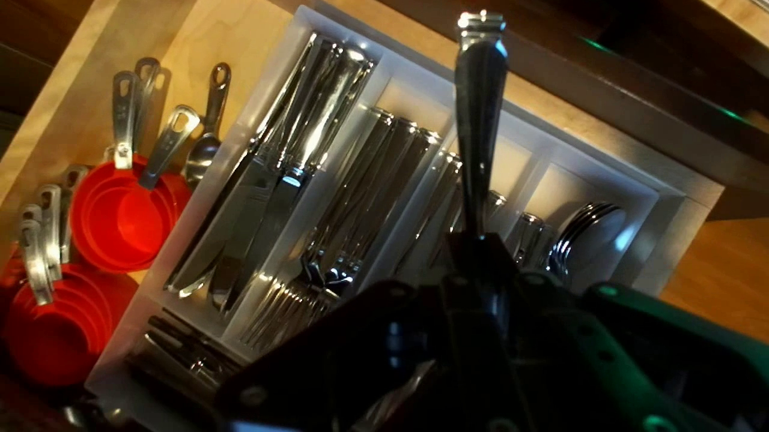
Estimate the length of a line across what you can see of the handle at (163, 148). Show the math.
Real span: about 7.1 cm
Endpoints: (139, 184), (191, 108)
Apparent span = sqrt((191 - 139)^2 + (184 - 108)^2) = 92 px
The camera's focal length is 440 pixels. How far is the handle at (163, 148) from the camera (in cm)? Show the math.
Distance from the camera = focal length * real span / apparent span = 440 * 7.1 / 92 = 34.0 cm
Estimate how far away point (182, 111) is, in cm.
33.3
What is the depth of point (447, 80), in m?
0.353
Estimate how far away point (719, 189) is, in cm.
28.7
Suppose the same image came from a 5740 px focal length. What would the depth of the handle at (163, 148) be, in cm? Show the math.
Distance from the camera = focal length * real span / apparent span = 5740 * 7.1 / 92 = 443.0 cm
